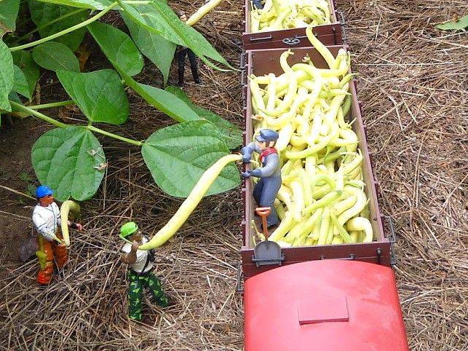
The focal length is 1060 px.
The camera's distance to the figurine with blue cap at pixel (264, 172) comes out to 89cm.
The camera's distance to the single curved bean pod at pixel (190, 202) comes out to 87cm.
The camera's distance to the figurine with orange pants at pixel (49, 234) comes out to 85cm.
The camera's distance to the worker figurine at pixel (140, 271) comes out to 85cm.
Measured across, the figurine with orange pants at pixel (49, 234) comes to 4cm.
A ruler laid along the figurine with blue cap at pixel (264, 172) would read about 9cm.
